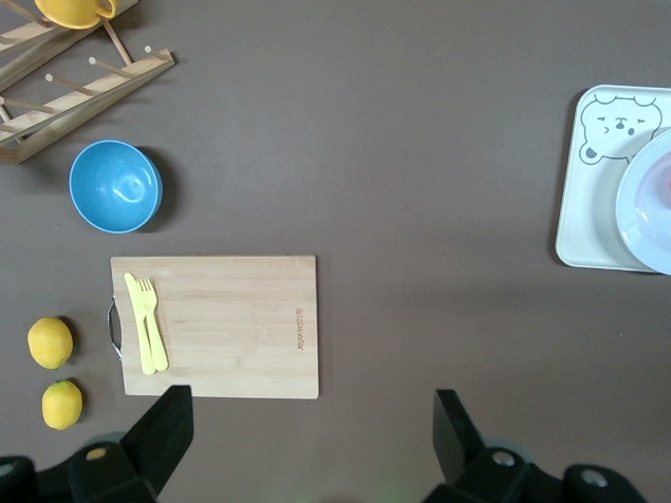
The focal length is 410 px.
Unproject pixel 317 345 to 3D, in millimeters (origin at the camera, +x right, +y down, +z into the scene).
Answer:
(-29, 153, 667)

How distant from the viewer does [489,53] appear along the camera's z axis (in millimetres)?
593

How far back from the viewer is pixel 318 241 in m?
0.65

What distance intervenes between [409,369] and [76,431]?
1.953 feet

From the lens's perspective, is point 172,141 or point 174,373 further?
point 174,373

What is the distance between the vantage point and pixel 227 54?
0.61m

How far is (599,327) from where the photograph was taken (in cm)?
64.1

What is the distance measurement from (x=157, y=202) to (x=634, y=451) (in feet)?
2.83

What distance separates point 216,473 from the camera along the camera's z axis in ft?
2.35

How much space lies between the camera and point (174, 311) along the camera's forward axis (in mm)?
664

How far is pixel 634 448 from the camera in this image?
66.5cm

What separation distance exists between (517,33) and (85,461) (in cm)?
69.1

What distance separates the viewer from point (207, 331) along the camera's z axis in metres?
0.67

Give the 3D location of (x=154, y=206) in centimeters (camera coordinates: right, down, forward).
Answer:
(-26.4, -6.6, 60.0)

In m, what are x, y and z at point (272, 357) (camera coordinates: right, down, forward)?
(-0.103, 0.174, 0.667)

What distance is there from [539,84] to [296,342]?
538 mm

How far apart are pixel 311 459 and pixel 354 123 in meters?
0.56

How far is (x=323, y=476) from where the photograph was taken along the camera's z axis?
2.315 ft

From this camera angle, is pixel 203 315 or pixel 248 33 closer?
pixel 248 33

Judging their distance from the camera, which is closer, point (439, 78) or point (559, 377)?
point (439, 78)

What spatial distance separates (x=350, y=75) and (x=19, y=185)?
0.56m
